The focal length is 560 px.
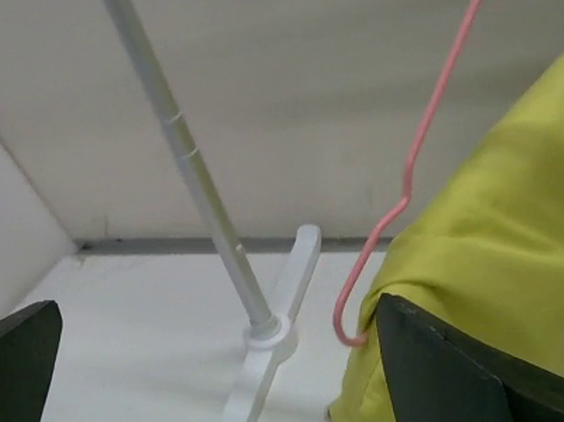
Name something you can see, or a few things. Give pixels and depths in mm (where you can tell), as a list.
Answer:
- hanger (418, 143)
- trousers (542, 265): 278 mm

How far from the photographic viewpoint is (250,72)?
2.164 ft

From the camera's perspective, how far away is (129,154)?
827 mm

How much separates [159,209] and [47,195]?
24.9 cm

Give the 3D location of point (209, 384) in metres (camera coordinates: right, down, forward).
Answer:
(-0.080, 0.193, 0.601)

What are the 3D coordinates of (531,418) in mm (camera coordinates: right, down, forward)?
(33, 28, 75)

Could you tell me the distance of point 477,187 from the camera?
300mm

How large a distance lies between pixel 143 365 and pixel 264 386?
18.9cm

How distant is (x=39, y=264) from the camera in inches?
38.27

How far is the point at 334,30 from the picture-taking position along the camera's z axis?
592 millimetres

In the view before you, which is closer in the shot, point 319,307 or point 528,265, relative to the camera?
point 528,265

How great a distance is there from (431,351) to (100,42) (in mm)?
705

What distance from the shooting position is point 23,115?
0.86m

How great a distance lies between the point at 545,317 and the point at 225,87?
50.0cm

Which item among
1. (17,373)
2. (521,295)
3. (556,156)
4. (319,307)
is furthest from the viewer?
(319,307)

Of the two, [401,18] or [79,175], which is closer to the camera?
[401,18]

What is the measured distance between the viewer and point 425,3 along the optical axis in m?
0.54

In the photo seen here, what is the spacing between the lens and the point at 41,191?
0.98m
